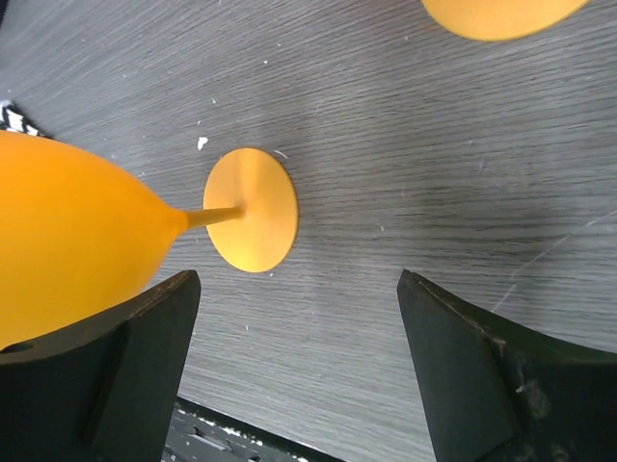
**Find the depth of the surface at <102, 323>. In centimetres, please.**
9.0 cm

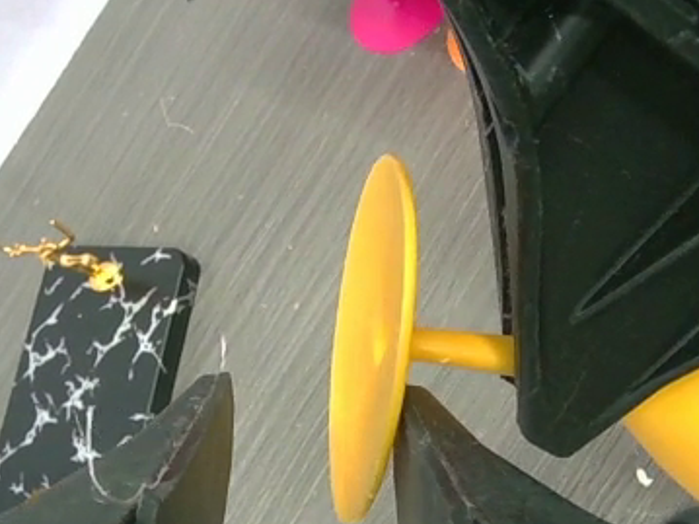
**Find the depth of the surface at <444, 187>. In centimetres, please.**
47.3 cm

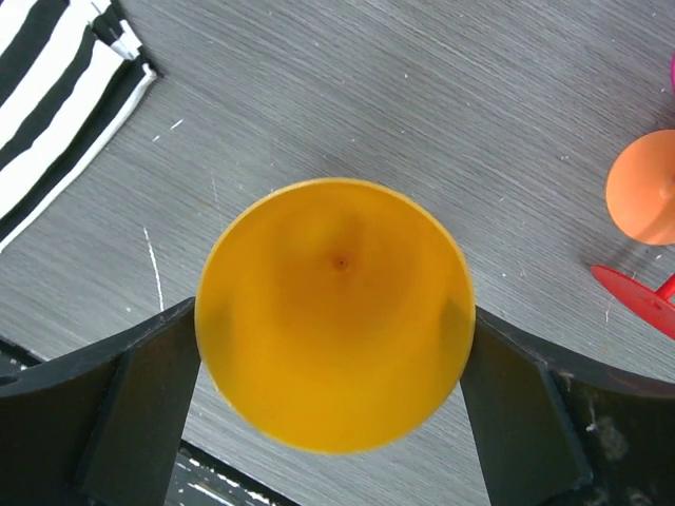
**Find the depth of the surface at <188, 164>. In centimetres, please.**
27.9 cm

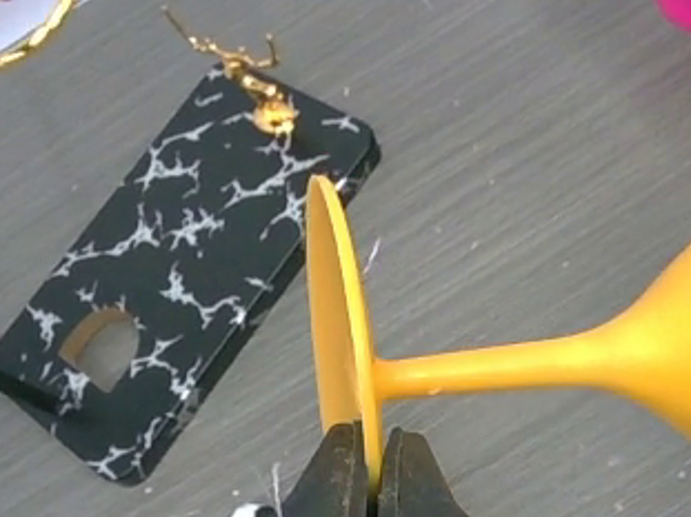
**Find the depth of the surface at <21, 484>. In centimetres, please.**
52.8 cm

